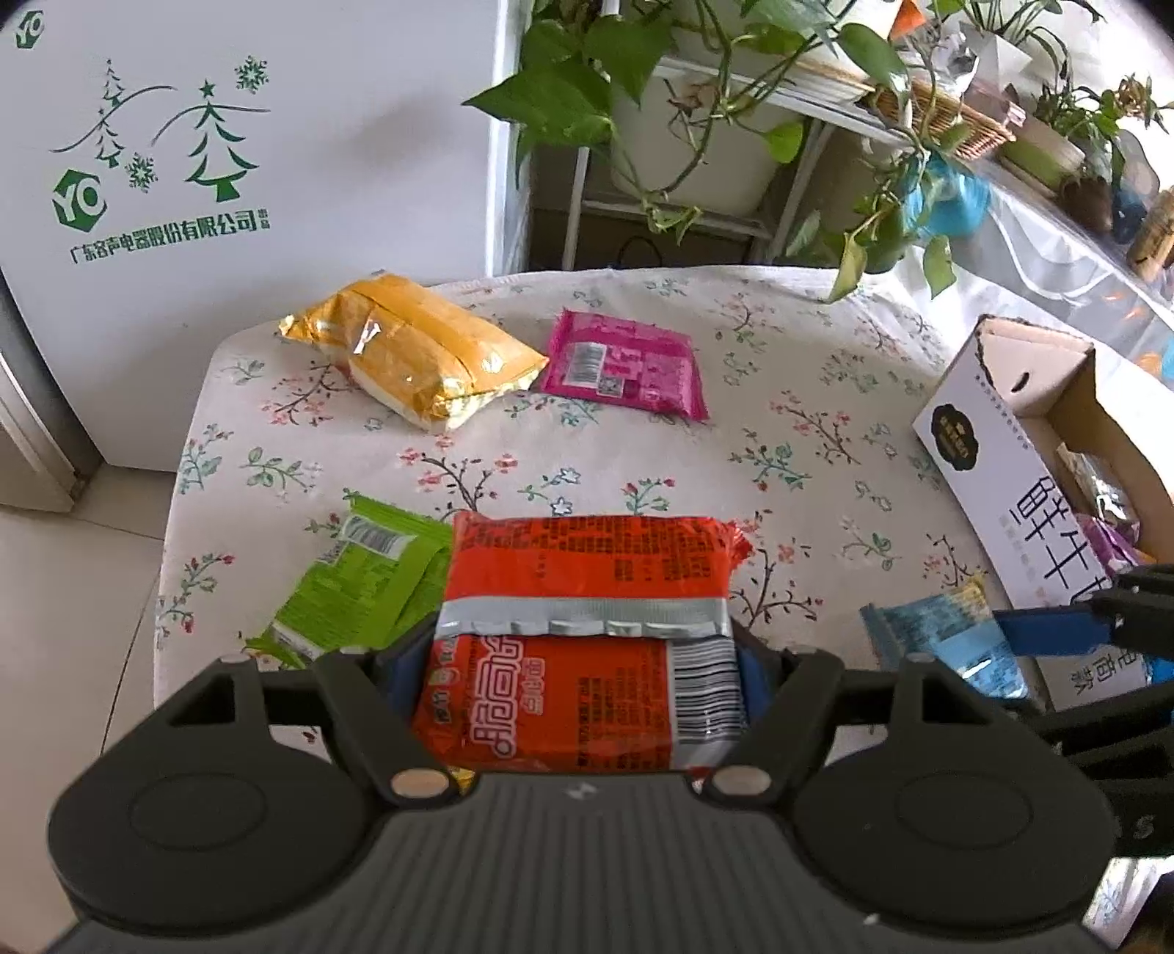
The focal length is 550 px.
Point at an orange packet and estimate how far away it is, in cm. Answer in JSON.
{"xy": [532, 574], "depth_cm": 13.0}
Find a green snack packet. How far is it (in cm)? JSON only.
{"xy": [381, 577], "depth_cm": 18.9}
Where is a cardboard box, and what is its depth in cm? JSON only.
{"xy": [1017, 395], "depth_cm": 28.9}
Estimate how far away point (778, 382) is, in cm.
31.3
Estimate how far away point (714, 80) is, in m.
0.254
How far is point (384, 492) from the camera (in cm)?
23.0
